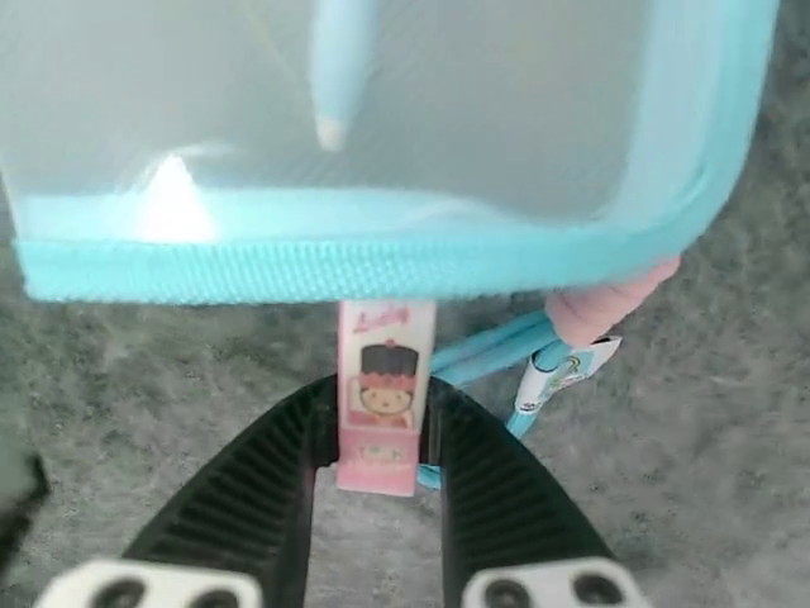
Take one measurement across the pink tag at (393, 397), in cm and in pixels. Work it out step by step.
Physical size ≈ 1.8 cm
Opposite edges: (337, 394), (425, 399)
Apparent size = √((425 - 337)² + (399 - 394)²) = 88 px
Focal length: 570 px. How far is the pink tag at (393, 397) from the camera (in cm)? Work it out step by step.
Depth = focal length × physical size / apparent size = 570 × 1.8 / 88 = 11.7 cm
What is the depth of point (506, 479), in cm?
9.9
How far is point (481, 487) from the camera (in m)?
0.098
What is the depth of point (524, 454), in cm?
10.5
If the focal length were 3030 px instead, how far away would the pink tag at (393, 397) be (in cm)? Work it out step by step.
Depth = focal length × physical size / apparent size = 3030 × 1.8 / 88 = 62.0 cm
